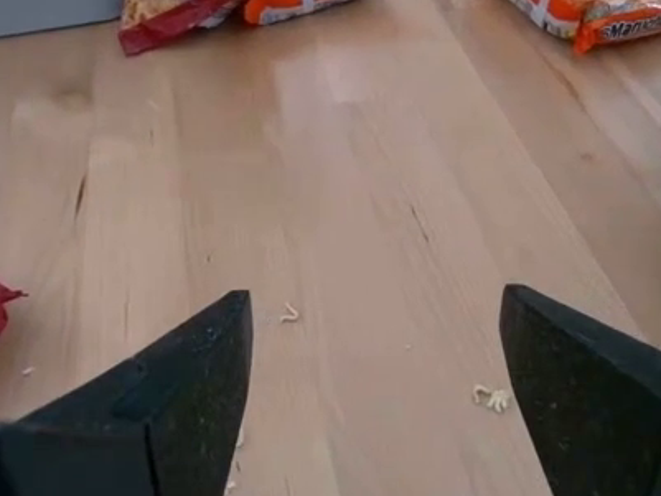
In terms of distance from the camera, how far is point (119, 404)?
6.3cm

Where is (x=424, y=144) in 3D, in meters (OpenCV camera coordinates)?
(0.051, -0.056, 0.290)

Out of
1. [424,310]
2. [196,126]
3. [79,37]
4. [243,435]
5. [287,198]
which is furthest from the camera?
[79,37]

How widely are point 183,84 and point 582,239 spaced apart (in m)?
0.238

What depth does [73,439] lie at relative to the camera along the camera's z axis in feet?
0.146

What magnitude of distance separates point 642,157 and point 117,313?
10.80 inches

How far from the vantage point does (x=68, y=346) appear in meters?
0.221

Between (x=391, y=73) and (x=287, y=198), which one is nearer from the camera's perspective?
(x=287, y=198)

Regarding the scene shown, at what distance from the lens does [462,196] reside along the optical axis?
26.9 centimetres

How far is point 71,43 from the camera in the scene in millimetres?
343

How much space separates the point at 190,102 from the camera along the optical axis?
31.0cm

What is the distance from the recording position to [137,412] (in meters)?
0.061

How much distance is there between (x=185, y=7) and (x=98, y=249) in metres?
0.171

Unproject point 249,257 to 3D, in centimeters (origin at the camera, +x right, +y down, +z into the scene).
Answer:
(-3.7, 0.4, 24.7)

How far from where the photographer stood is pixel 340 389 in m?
0.212

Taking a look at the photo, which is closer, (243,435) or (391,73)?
(243,435)

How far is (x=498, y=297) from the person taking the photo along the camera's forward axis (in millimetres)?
235

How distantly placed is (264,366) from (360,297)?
0.051 meters

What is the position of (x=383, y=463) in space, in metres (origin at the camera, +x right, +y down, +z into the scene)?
(0.019, 0.078, 0.195)

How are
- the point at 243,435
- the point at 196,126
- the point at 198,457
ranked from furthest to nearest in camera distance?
the point at 196,126
the point at 243,435
the point at 198,457

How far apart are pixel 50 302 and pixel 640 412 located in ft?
0.757

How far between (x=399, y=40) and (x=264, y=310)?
213 mm

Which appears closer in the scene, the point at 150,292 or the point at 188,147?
the point at 150,292
